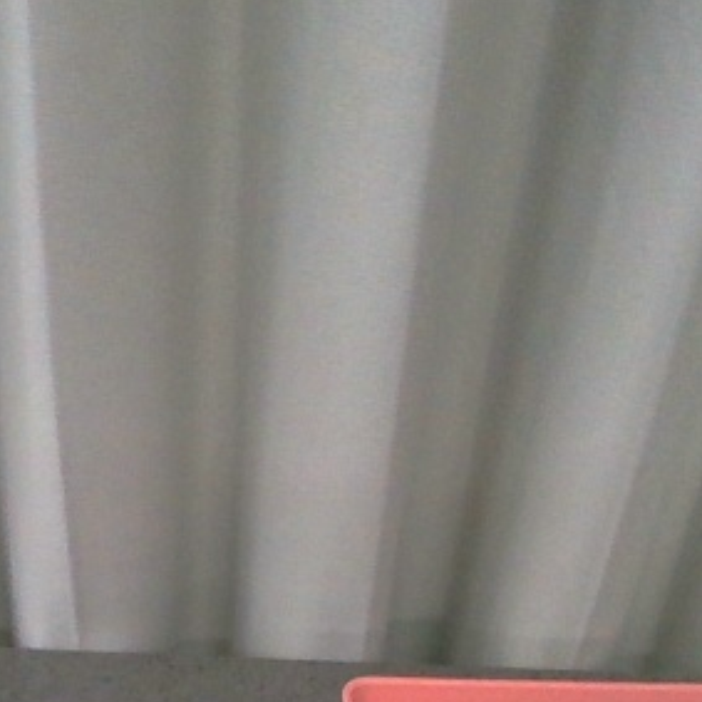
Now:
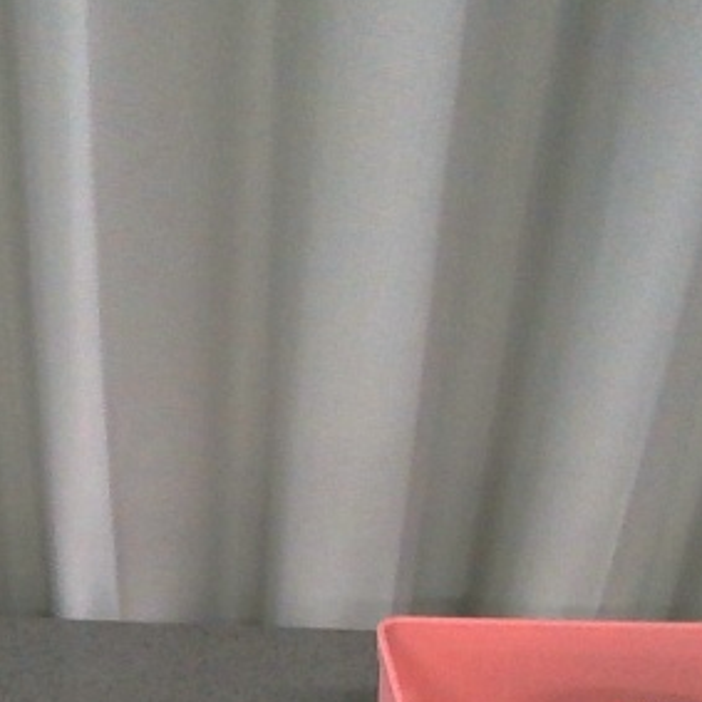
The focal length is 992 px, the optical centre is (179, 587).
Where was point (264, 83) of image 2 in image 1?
[228, 84]
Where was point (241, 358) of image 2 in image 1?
[206, 377]
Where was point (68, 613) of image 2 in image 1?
[25, 641]
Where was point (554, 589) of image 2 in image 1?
[536, 617]
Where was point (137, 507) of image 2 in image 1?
[95, 534]
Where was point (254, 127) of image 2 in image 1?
[217, 132]
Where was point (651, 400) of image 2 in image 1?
[642, 430]
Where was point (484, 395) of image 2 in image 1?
[465, 417]
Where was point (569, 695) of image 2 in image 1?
out of view
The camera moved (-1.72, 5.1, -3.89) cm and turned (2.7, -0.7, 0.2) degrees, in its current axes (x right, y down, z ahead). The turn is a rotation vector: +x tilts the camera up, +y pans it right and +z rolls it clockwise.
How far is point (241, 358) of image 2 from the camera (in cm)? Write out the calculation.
Same point in image 1: (206, 377)
Lens distortion: small
With the camera's turn undone = (206, 377) rotated by (-2.7, 0.7, -0.2) degrees = (217, 425)
Shift in y = 425 − 358 = 67 px
Pixels from centre = 425 − 587 = -162 px
Depth = (focal length × move down − pixels from centre × move ahead) ÷ shift = (992 × 5.1 − (-162) × (-3.89)) ÷ 67 = (5059.2 − 630.18) ÷ 67 = 4429.02 ÷ 67 = 66.1 cm
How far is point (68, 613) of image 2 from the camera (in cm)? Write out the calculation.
Same point in image 1: (25, 641)
Lens distortion: small
With the camera's turn undone = (25, 641) rotated by (-2.7, 0.7, -0.2) degrees = (37, 688)
Shift in y = 688 − 613 = 75 px
Pixels from centre = 688 − 587 = 101 px
Depth = (focal length × move down − pixels from centre × move ahead) ÷ shift = (992 × 5.1 − 101 × (-3.89)) ÷ 75 = (5059.2 − (-392.89)) ÷ 75 = 5452.09 ÷ 75 = 72.7 cm
